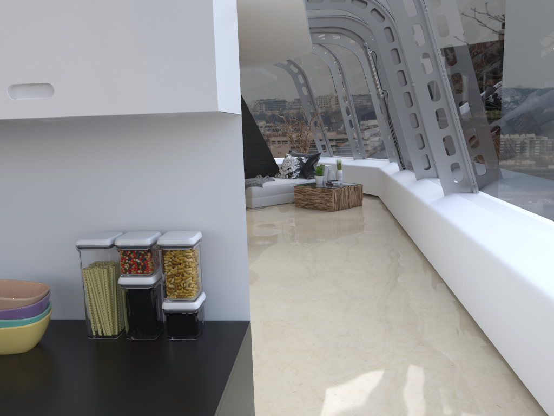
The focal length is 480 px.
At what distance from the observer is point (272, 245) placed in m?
6.18

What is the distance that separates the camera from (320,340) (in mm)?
3361

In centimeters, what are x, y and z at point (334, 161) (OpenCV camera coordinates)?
(135, -110, 1137)

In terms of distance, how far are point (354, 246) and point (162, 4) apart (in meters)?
5.11

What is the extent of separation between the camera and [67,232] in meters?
1.60

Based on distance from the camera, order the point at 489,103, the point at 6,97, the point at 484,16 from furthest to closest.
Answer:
the point at 489,103
the point at 484,16
the point at 6,97

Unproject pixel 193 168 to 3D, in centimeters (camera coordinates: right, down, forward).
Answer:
(-27, -13, 152)

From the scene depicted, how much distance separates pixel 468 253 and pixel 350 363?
4.25 feet

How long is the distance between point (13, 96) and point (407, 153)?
7425 mm

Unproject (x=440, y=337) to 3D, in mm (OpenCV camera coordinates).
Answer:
(1142, 904, 3347)

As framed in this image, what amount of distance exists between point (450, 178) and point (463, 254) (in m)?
1.60

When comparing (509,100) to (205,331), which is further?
(509,100)

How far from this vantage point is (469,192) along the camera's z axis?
5.12 metres

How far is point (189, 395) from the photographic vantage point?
1.14 meters

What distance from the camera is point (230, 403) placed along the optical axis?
4.05ft

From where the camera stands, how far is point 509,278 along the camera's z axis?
280 cm

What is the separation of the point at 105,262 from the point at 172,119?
480 mm

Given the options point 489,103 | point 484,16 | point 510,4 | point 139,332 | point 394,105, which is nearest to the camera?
point 139,332

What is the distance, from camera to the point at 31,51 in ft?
3.81

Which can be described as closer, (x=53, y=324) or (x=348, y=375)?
(x=53, y=324)

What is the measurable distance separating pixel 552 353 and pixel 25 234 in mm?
2337

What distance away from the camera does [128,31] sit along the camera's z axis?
3.71ft

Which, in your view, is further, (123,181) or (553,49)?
(553,49)
